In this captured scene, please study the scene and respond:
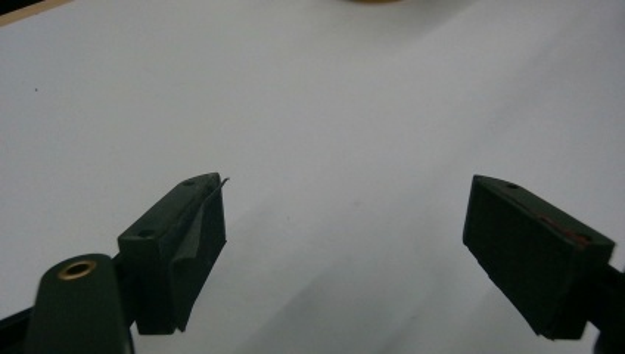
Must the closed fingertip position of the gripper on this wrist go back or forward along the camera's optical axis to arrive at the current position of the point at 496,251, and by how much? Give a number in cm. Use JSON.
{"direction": "back", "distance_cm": 2.9}

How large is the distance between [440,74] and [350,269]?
0.147m

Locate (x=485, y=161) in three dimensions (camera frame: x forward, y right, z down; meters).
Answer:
(0.167, 0.090, -0.008)

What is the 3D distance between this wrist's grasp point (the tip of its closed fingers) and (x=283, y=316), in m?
0.053

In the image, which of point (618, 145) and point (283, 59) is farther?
point (283, 59)

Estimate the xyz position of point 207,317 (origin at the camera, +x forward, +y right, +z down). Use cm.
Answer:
(12.7, -4.2, 5.6)

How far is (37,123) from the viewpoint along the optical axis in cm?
20.5

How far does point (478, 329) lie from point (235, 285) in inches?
3.80

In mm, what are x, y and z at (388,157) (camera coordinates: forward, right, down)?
(172, 41, -11)

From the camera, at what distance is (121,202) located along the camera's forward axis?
0.534ft

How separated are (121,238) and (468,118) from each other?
183 mm

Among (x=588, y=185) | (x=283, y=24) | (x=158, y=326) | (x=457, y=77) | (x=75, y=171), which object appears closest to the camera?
(x=158, y=326)

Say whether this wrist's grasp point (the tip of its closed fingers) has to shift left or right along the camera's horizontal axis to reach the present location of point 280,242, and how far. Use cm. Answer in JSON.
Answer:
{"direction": "left", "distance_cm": 2.4}

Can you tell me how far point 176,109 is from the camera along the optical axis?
20.5cm

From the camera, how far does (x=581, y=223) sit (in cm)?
6.9

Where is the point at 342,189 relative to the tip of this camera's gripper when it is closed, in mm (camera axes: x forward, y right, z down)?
(47, 5, -1)

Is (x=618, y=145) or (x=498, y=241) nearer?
(x=498, y=241)

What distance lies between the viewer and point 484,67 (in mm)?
211

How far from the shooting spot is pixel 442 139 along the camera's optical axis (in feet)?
0.580

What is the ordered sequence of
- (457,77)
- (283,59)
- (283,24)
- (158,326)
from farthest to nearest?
(283,24) → (283,59) → (457,77) → (158,326)

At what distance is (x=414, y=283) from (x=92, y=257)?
0.368 ft

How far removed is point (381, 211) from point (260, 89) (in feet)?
0.384

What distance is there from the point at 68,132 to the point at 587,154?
0.298 metres

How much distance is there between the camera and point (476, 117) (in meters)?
0.186

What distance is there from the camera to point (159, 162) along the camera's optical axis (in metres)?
0.178

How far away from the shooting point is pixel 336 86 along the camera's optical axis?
20.9 centimetres
